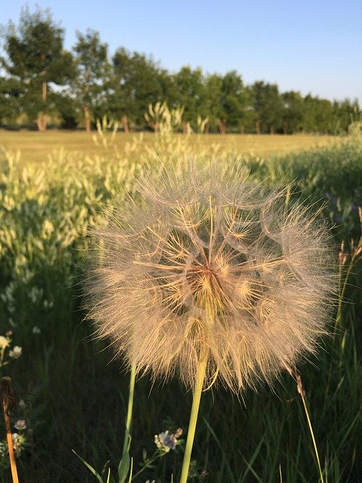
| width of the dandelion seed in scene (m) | 0.09 |
